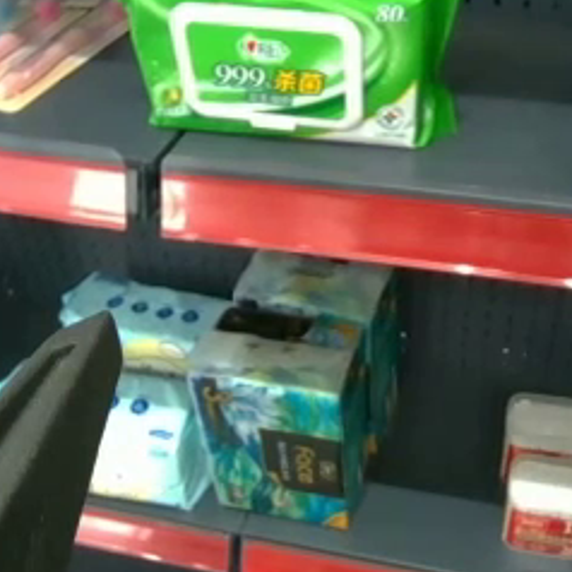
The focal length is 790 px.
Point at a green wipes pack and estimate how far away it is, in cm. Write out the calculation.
Pixel: (289, 37)
Edges: (134, 32), (443, 51)
Size in pixels = √((443 − 134)² + (51 − 32)²) = 310 px
Actual size ≈ 18.4 cm
Depth = focal length × actual size / size in pixels = 790 × 18.4 / 310 = 46.9 cm
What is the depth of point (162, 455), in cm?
69.9
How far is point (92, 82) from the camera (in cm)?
55.6
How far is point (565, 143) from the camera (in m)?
0.496
